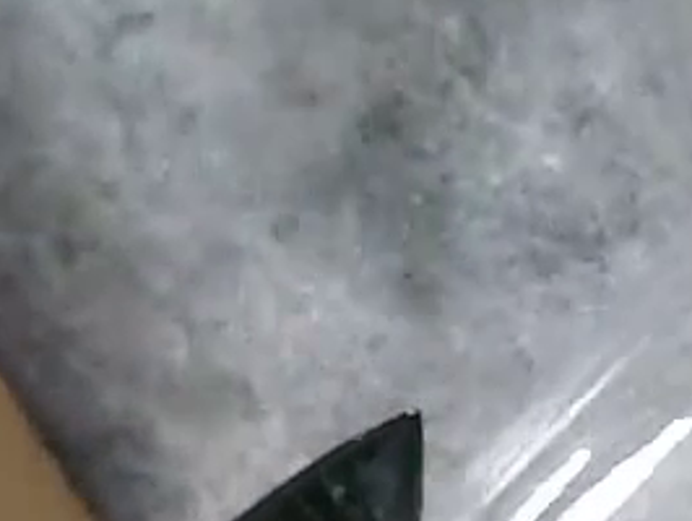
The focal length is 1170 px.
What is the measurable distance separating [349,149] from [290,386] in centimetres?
3.2

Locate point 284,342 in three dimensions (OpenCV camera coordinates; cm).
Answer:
(-0.7, 1.0, 14.4)

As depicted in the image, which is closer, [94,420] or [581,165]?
[581,165]

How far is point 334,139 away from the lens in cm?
13.3

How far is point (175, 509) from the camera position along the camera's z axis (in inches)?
6.16

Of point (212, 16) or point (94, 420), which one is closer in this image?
point (212, 16)

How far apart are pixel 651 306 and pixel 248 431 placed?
0.053 m

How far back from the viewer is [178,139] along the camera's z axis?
136 mm

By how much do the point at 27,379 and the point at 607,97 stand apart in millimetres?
78

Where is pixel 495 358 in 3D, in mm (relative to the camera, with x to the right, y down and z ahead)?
(18, 12, 141)

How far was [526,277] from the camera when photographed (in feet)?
0.445

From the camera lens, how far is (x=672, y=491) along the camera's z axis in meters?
0.144

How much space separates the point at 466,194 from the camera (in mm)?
133

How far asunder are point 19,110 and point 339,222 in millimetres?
36

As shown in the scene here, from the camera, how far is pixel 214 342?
0.146m

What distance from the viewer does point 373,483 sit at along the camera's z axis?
119 mm

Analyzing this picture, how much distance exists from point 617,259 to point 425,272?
23 mm

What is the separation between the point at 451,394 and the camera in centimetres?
14.4

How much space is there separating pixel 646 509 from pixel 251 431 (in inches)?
2.00

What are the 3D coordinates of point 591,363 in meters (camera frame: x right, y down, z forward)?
(0.029, 0.012, 0.139)
